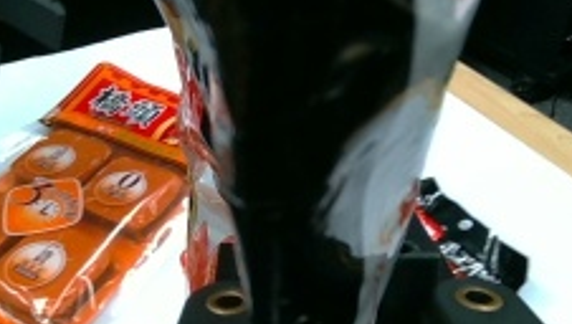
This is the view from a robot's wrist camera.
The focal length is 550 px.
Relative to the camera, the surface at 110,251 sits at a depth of 34.8 cm.
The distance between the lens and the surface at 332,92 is 4.3 cm.
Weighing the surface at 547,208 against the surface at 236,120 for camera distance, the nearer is the surface at 236,120.
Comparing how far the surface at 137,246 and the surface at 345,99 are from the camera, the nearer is the surface at 345,99.
